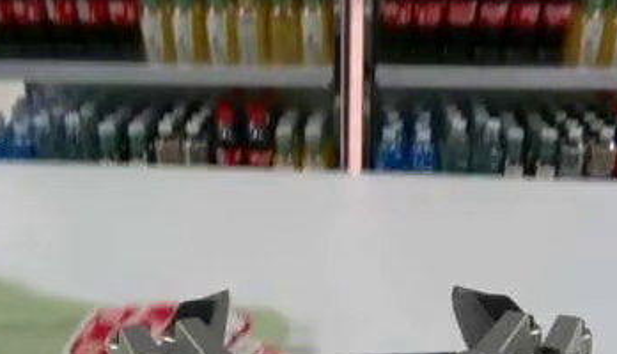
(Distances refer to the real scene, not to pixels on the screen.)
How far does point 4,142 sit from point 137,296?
1.24 metres

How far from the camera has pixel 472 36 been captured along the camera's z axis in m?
1.30

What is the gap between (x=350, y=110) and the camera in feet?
4.02

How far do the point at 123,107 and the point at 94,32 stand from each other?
0.782 feet

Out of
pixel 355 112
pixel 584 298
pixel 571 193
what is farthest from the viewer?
pixel 355 112

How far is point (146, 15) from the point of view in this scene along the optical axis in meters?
1.33

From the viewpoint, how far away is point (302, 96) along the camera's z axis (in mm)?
1556

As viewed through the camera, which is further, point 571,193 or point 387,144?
point 387,144

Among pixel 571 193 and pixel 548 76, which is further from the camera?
pixel 548 76

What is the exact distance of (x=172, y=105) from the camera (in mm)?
1593

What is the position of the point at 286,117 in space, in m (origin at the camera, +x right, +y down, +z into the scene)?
(-0.052, -0.146, 1.474)

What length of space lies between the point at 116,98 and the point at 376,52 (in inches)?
28.78

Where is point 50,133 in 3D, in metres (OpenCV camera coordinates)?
(-0.606, -0.100, 1.430)

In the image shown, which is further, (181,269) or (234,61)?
(234,61)

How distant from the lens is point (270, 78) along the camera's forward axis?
4.366 feet

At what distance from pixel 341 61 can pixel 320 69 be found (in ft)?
0.32

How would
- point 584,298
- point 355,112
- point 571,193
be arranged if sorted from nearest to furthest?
point 584,298
point 571,193
point 355,112

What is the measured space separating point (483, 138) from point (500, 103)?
0.759 ft

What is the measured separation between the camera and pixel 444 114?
1.45 m

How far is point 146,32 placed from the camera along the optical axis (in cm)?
134.6

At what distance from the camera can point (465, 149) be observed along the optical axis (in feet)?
4.42

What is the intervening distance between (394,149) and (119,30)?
2.221ft

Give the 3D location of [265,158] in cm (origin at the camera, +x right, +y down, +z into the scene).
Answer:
(-10.1, -4.3, 141.4)
